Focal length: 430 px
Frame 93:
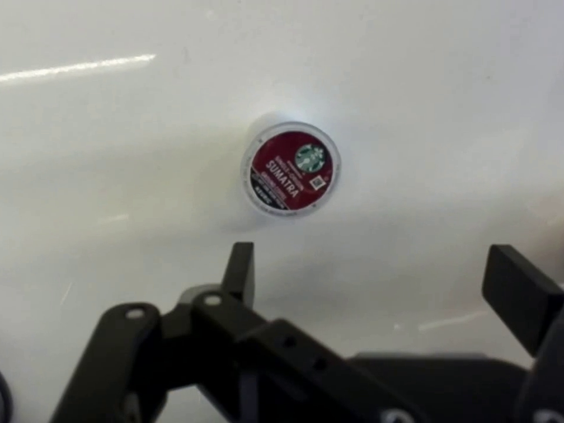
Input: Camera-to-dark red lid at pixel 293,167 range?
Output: About 0.204 metres from the camera.
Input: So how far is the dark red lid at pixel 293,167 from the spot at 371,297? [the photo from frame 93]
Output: My estimate is 0.148 metres.
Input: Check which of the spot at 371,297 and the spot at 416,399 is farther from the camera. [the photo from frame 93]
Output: My answer is the spot at 371,297.
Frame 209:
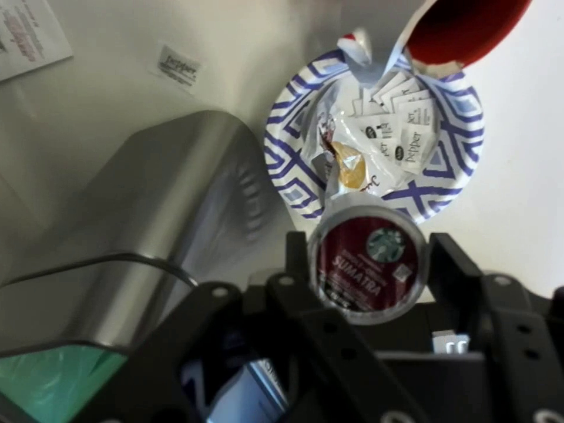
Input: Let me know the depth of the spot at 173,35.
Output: 0.303 metres or so.
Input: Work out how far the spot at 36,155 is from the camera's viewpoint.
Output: The camera is 0.373 metres from the spot at 36,155.
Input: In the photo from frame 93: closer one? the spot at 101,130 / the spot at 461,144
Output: The spot at 101,130, by the look of it.
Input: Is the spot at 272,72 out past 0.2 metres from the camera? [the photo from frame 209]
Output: yes
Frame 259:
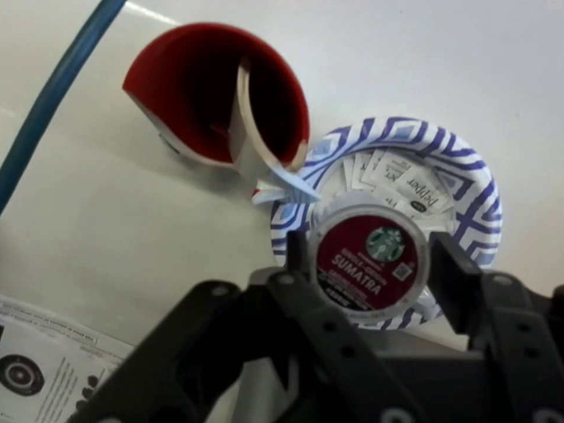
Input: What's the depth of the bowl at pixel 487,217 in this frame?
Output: Somewhere near 0.271 metres.
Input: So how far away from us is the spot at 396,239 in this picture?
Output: I'd say 0.155 metres.
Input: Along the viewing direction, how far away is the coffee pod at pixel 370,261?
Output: Close to 0.155 metres.
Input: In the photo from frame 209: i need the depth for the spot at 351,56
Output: 0.240 metres or so.
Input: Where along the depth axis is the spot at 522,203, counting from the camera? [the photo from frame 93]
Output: 0.290 metres.
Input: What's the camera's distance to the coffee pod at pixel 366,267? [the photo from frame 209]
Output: It's about 0.165 metres away.
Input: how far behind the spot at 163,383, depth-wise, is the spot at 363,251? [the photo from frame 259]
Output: It's 0.069 metres deeper.
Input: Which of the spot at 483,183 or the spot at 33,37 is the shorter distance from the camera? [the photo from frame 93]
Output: The spot at 33,37, I think.
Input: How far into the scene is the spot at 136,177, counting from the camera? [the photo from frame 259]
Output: The depth is 0.328 metres.
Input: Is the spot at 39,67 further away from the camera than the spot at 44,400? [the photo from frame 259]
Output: no
